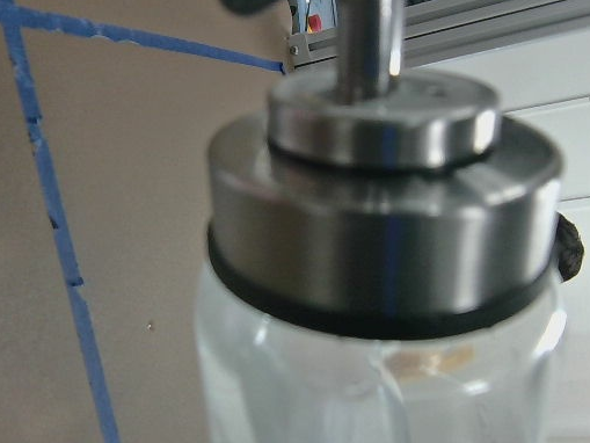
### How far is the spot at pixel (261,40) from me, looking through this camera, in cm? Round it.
52

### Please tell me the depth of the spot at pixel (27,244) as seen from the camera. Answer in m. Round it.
0.24

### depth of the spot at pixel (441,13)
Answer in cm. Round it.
52

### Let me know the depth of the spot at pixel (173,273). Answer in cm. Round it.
34

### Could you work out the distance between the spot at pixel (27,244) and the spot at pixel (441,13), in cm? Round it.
45

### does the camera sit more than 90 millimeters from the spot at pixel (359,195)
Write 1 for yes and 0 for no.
1

